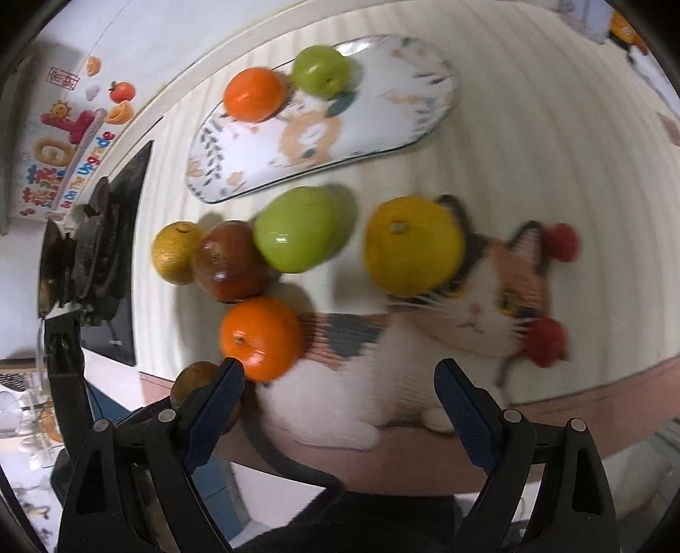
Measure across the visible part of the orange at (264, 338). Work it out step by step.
Actual size ≈ 5.9 cm
Opposite edges: (233, 306), (291, 367)
Apparent size = √((291 - 233)² + (367 - 306)²) = 84 px
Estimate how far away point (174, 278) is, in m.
0.207
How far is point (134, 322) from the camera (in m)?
0.310
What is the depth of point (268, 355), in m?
0.164
